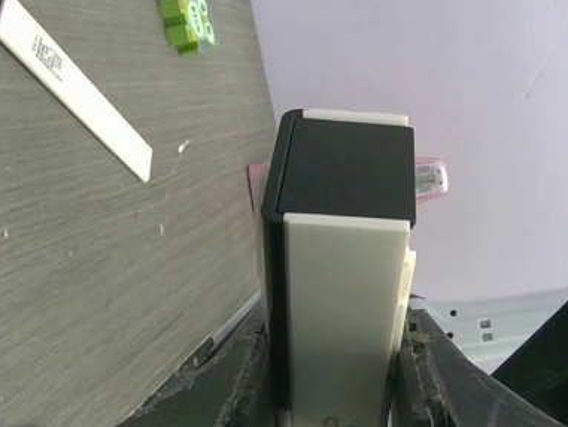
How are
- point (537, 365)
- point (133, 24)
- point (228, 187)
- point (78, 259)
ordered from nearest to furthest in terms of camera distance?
point (537, 365)
point (78, 259)
point (133, 24)
point (228, 187)

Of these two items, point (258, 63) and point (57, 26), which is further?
point (258, 63)

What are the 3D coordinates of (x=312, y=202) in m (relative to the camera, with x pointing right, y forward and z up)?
(0.005, 0.099, 0.002)

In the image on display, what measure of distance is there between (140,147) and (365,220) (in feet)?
1.287

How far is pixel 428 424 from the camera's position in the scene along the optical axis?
0.256ft

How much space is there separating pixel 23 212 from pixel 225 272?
25.4cm

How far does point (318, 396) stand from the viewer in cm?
12.4

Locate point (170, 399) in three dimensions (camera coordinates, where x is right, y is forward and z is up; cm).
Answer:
(-1.6, 9.2, -2.6)

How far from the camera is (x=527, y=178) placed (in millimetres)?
781

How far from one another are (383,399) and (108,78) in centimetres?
37.0

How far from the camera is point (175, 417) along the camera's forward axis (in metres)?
0.084

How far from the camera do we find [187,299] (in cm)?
49.8

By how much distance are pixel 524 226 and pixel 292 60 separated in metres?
0.361

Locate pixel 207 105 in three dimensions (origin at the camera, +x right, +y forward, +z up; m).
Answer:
(-0.067, 0.603, 0.098)

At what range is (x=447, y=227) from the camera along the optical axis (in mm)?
817

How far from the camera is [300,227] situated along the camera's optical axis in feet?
0.320

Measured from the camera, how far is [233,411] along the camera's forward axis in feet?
0.281

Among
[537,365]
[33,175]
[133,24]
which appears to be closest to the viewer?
[537,365]

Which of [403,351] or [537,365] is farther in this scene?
[537,365]

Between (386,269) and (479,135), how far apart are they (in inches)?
28.78

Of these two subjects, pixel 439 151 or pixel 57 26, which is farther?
pixel 439 151

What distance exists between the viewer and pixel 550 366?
173 millimetres

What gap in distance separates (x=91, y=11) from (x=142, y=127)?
0.273ft
